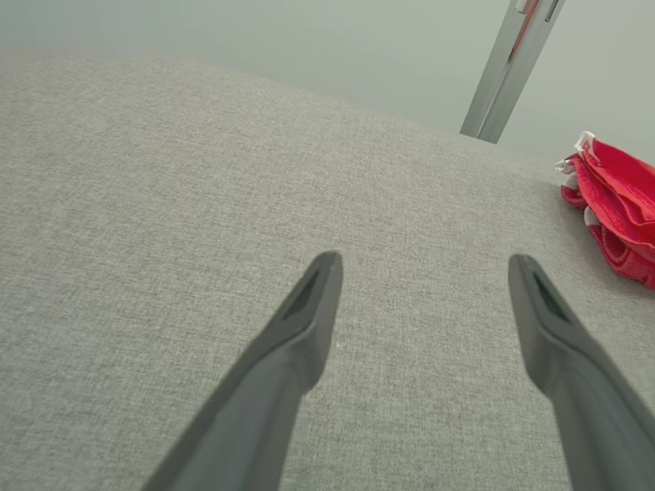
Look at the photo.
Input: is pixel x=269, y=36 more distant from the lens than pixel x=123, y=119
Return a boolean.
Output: true
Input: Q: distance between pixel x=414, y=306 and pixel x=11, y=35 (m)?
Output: approximately 0.869m
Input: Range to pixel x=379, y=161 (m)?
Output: approximately 0.324m
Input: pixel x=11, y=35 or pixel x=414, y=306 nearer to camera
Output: pixel x=414, y=306
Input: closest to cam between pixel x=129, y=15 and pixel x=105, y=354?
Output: pixel x=105, y=354
